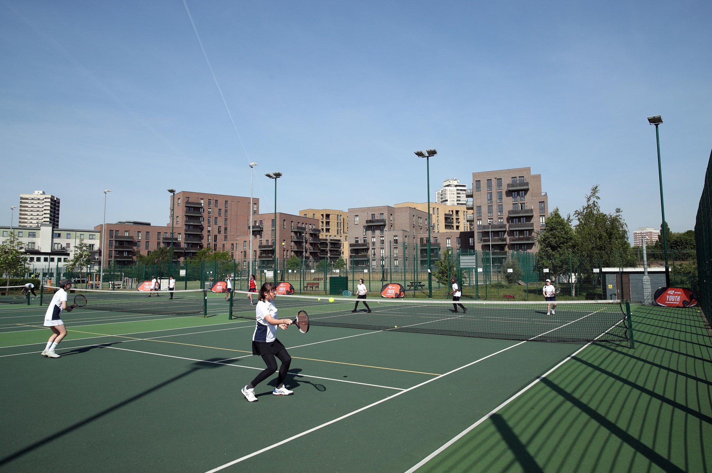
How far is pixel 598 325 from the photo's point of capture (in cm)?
1702

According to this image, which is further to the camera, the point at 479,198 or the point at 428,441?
the point at 479,198

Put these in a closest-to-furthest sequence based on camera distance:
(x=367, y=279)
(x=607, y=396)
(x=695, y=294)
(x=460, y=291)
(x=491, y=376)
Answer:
1. (x=607, y=396)
2. (x=491, y=376)
3. (x=695, y=294)
4. (x=460, y=291)
5. (x=367, y=279)

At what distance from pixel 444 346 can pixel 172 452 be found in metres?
8.49

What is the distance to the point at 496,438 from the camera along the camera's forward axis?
5512 millimetres

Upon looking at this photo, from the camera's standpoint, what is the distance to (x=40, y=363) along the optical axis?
9.97 meters

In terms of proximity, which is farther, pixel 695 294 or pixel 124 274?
pixel 124 274

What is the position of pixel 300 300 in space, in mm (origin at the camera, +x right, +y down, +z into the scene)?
(-3948, 4515, 31469)

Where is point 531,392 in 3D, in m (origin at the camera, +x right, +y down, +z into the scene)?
(2.97, 2.63, 7.52)

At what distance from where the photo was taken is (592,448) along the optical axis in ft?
17.1

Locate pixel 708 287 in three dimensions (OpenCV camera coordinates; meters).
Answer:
(11.93, 1.74, 15.04)

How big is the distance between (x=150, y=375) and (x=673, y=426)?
8745mm

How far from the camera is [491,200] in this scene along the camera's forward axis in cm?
7731

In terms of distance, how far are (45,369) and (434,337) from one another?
1009 centimetres

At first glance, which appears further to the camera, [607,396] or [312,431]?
[607,396]

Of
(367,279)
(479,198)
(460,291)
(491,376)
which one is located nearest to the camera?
(491,376)

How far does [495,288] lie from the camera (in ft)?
121

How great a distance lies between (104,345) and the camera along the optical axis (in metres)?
12.4

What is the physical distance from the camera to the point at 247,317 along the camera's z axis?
20.2 metres

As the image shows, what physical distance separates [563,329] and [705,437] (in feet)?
36.4

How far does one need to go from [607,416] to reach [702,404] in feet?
5.95

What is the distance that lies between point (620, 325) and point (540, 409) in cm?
1145

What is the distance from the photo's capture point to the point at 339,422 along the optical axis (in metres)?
6.11
